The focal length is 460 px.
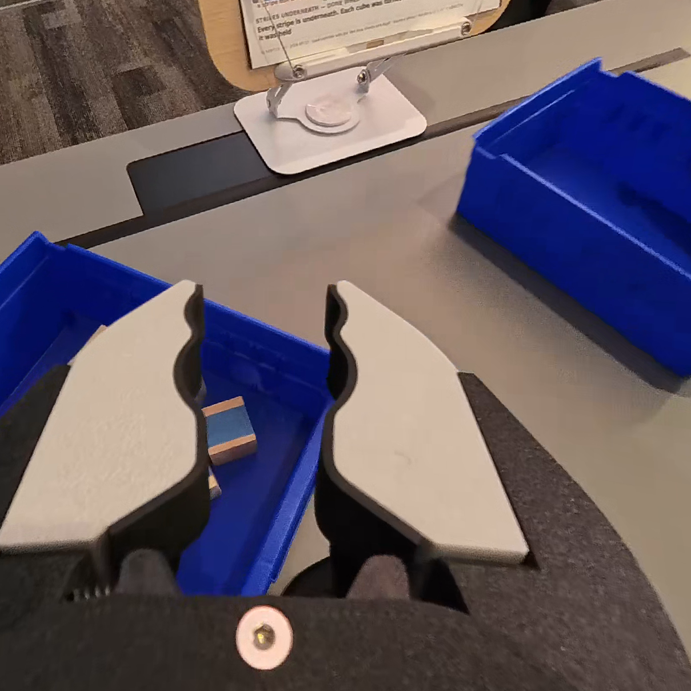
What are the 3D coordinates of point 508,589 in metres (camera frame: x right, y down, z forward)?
(0.019, 0.030, 0.065)

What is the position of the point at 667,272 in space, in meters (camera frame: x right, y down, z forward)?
(0.245, -0.061, 0.407)

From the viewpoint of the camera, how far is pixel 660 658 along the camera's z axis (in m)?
0.06

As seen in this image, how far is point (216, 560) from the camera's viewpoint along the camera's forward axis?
1.148 feet

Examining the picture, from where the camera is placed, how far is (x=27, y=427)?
72 millimetres

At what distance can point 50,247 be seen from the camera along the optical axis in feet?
1.16

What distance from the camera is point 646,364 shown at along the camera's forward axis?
0.48 m

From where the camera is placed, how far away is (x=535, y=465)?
82 millimetres

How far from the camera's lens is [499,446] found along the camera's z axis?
8.4 cm

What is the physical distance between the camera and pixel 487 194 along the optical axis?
49.4cm

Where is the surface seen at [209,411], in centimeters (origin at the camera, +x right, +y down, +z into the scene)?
(-11.3, 5.1, 36.1)

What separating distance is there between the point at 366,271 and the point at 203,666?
46.4 centimetres

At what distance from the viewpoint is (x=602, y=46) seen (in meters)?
0.74
